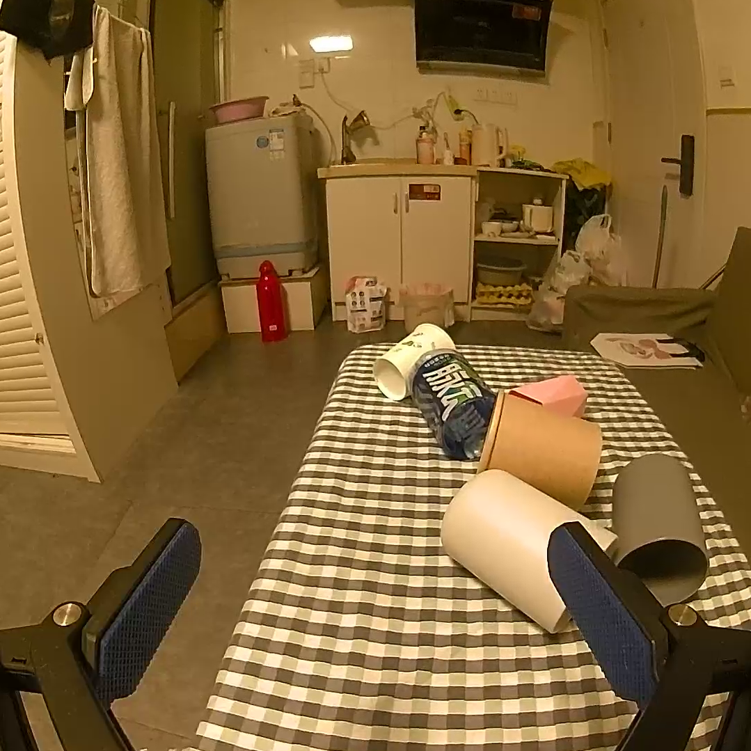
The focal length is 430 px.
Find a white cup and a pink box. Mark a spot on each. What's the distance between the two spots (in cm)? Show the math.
White cup: pixel (394, 370), depth ~ 48.0 cm
Pink box: pixel (564, 395), depth ~ 38.5 cm
Difference in the image plane ~ 16.3 cm
Depth difference = 48.0 - 38.5 = 9.5 cm
Total distance = sqrt(difference in the image plane**2 + depth difference**2) = sqrt(16.3**2 + 9.5**2) = 18.9 cm
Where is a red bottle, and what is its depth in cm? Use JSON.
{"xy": [270, 295], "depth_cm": 194.2}
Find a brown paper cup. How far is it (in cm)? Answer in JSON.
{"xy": [545, 449], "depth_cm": 29.2}
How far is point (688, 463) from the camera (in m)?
0.357
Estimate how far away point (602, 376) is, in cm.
53.0
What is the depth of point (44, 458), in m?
1.105
